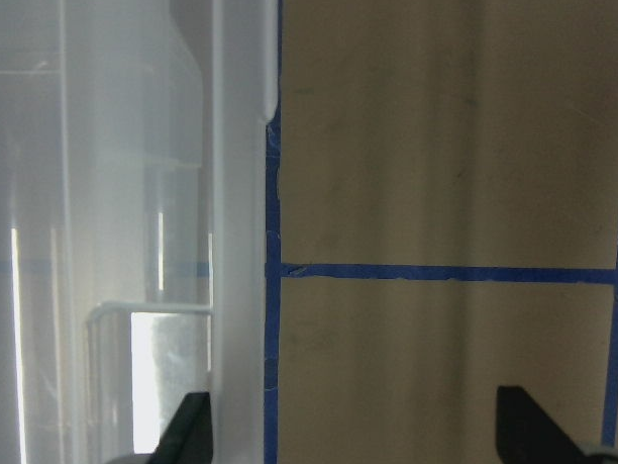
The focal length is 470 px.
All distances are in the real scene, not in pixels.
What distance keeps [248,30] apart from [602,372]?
0.319m

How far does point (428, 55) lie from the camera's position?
0.304 meters

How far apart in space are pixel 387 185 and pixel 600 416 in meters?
0.221

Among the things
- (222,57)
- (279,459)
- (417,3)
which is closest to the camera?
(222,57)

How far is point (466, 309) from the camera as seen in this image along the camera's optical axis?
12.60 inches

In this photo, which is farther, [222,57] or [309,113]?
[309,113]

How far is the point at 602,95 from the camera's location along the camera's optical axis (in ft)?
0.993

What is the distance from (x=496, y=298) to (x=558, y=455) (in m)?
0.221

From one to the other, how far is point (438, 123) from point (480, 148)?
0.105ft

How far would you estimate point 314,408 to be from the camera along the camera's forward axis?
0.330 meters

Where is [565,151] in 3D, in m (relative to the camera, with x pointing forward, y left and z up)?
(0.307, -0.170, 0.053)

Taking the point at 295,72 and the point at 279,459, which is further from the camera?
the point at 279,459

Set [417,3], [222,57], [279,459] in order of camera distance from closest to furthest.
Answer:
[222,57] < [417,3] < [279,459]

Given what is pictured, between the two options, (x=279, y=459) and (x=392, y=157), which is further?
(x=279, y=459)

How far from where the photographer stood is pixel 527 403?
0.426 feet

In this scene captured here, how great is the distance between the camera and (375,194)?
0.314m

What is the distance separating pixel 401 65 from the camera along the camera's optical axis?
0.305 m

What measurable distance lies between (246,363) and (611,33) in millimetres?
308

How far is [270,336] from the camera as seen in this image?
32.6 centimetres

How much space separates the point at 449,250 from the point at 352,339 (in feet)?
0.295

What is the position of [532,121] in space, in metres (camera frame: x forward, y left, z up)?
(0.306, -0.147, 0.072)

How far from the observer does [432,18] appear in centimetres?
30.2

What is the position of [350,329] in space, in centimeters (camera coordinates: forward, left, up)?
(32.4, -2.9, -6.7)
